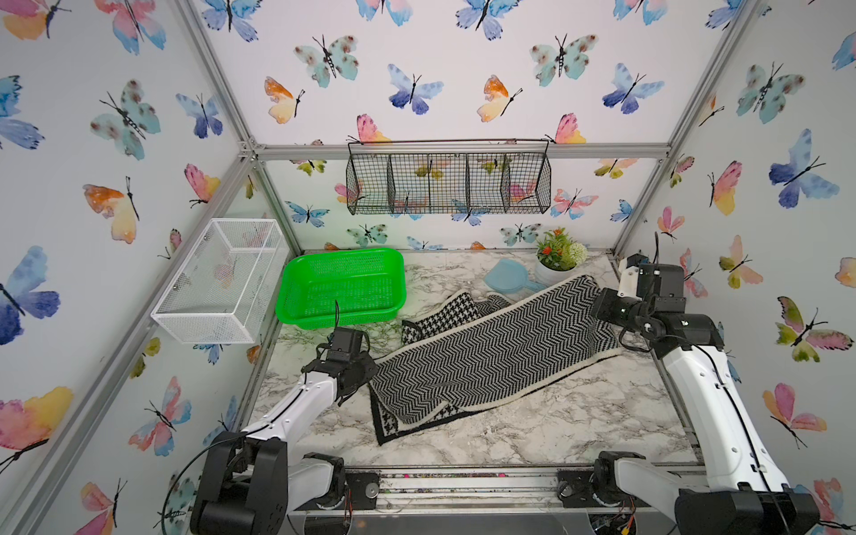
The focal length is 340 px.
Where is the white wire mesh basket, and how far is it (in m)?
(228, 274), 0.779 m
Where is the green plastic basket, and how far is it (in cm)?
(321, 289), 112.3 cm
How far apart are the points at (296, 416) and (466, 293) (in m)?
0.64
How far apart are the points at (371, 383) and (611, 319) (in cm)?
58.8
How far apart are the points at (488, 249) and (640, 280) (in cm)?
70.7
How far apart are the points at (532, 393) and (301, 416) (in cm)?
58.3
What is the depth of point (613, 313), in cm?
65.9
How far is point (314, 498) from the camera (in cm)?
60.2
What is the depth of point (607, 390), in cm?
90.9
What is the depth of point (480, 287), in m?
1.13
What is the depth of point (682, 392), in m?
0.48
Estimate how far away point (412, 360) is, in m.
0.91
